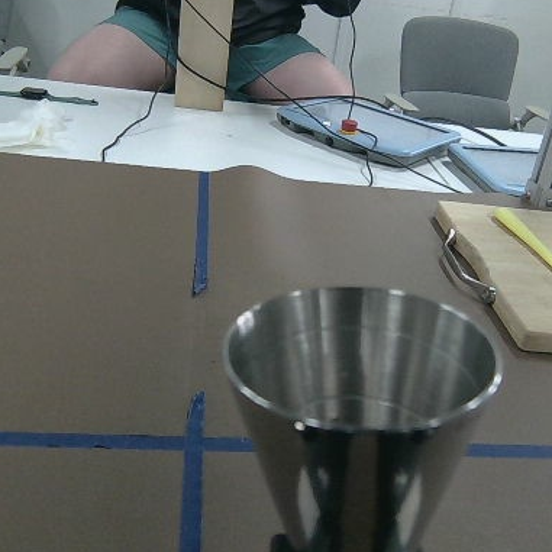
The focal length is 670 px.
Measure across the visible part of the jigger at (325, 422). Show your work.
Actual size ≈ 4.3 cm
Edge pixels: (245, 422), (474, 422)
Size in the image = 474 - 245 = 229 px
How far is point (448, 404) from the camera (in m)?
0.149
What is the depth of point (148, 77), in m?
1.436
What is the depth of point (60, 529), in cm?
30.0
